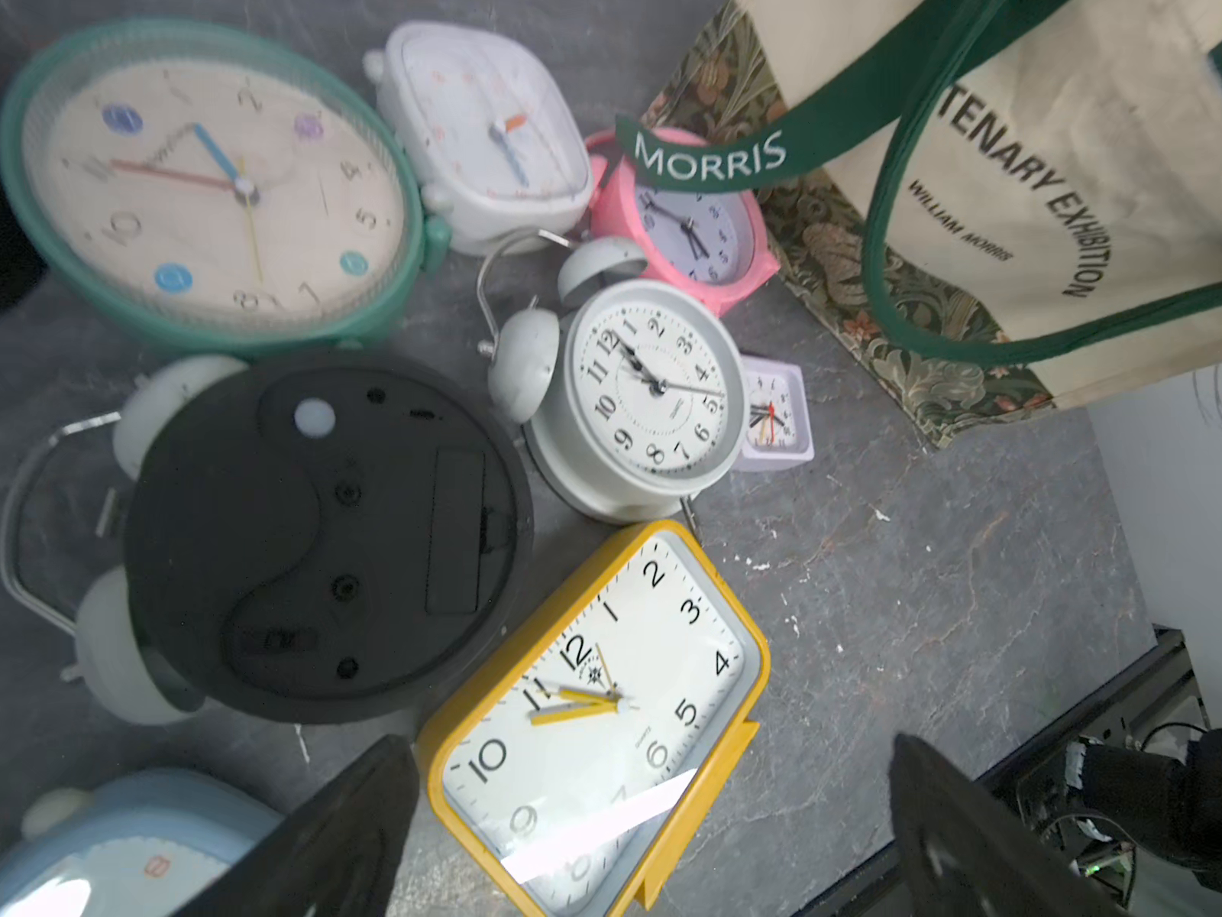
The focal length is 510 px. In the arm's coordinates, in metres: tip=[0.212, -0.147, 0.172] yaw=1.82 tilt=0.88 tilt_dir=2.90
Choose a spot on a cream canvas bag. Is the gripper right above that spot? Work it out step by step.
Cream canvas bag: at (1115, 192)
Spot straight below the gripper: (498, 685)
Gap right in the image ≈ 0.224 m
Gap up in the image ≈ 0.197 m
Image right, in the arm's axes = (cos(yaw), sin(yaw)) = (cos(1.82), sin(1.82)) = (-0.247, 0.969)
Image up, in the arm's axes = (-sin(yaw), cos(yaw)) = (-0.969, -0.247)
Move = gap right × image right + gap up × image up = 0.224 × (-0.247, 0.969) + 0.197 × (-0.969, -0.247) = (-0.246, 0.168) m
Target = tip + move = (0.212, -0.147) + (-0.246, 0.168) = (-0.034, 0.021) m
Length of the move = √((-0.246)² + 0.168²) = 0.298 m
Lined up (within 0.02 m)? 0.298 ≥ 0.02, so no
